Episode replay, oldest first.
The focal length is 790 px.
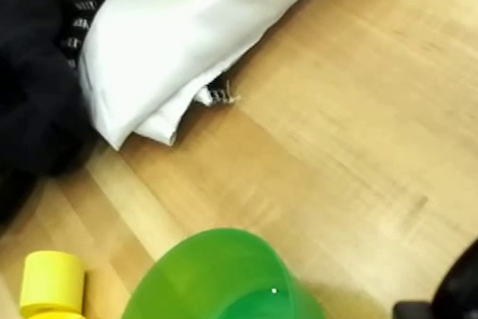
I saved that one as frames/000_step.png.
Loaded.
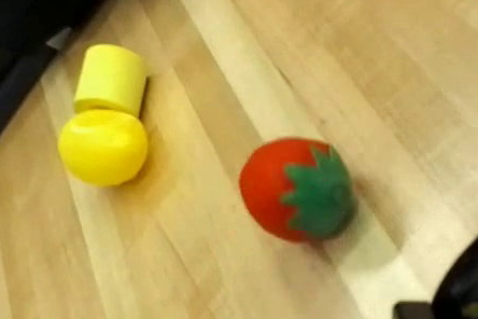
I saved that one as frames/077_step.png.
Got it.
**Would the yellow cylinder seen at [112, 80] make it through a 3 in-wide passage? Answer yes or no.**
Yes

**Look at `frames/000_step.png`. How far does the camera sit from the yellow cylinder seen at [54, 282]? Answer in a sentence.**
The distance between the camera and the yellow cylinder seen at [54, 282] comes out to 19.3 in.

